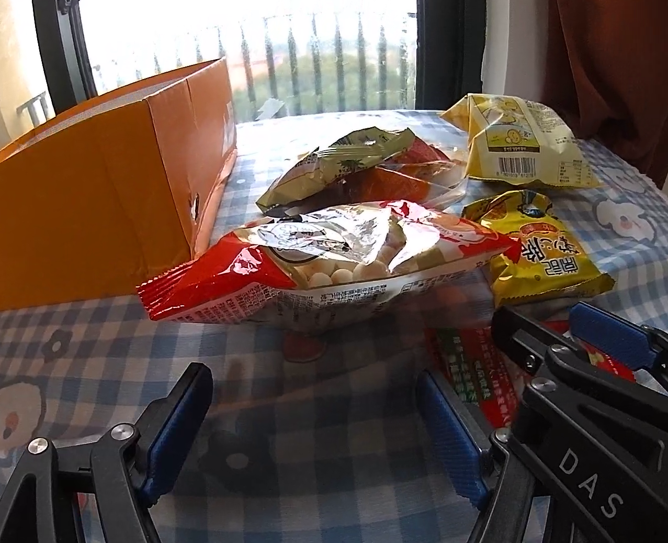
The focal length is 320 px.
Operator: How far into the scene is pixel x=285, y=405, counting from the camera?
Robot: 12.0 cm.
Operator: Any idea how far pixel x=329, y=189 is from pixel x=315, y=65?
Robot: 190.5 cm.
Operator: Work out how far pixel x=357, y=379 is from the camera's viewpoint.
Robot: 12.5 cm.
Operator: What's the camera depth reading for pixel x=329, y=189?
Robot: 21.9 cm.
